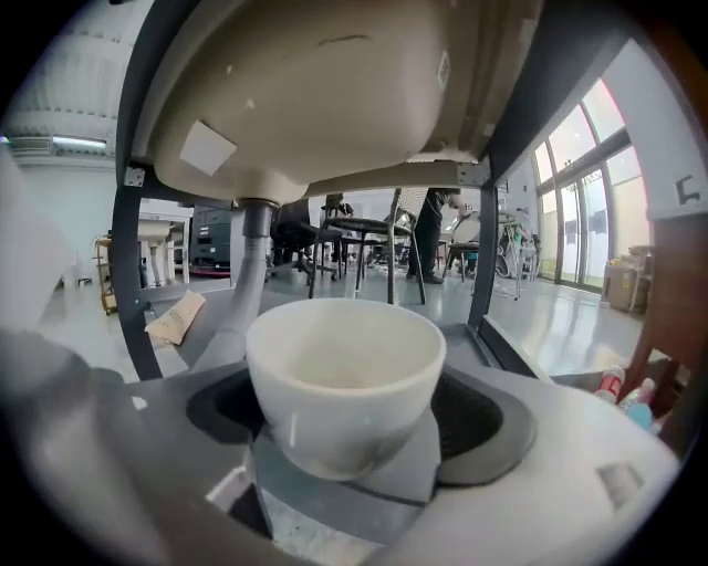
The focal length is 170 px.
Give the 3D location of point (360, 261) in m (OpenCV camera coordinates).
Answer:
(0.064, -0.111, 1.073)

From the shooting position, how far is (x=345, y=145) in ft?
0.49

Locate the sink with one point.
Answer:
(331,100)

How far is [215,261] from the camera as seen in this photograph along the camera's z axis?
1195 mm

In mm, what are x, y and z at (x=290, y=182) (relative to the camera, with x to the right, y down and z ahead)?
(-86, -138, 215)

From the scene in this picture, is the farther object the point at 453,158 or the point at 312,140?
the point at 453,158

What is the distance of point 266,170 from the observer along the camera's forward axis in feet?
0.59

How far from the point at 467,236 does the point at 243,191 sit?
2240mm

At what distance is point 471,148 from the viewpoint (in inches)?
8.57

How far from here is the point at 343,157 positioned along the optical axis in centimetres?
17.2

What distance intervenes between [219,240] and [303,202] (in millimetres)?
872

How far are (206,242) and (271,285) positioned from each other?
79.9 cm

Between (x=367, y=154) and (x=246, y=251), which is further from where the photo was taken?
(x=246, y=251)

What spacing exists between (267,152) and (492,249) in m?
0.35

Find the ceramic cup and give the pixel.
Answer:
[345, 380]

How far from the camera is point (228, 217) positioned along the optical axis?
3.884 feet

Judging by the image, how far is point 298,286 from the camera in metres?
1.12

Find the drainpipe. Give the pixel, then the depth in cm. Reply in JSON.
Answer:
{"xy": [249, 276], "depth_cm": 19.9}

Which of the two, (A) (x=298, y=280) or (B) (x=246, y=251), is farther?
(A) (x=298, y=280)

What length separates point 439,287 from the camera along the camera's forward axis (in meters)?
1.36
